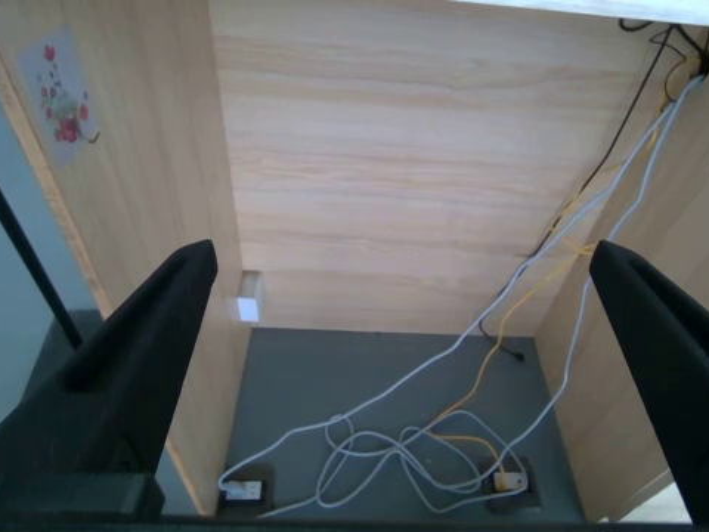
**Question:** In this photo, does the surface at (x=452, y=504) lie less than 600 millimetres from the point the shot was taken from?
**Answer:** no

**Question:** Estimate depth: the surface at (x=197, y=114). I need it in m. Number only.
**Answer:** 0.692

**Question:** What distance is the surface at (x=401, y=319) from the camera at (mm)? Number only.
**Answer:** 1242

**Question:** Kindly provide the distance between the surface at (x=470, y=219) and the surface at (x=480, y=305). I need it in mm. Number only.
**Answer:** 274

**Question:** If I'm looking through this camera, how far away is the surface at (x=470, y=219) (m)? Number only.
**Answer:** 1.024

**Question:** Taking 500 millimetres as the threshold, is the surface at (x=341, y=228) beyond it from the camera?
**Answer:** yes

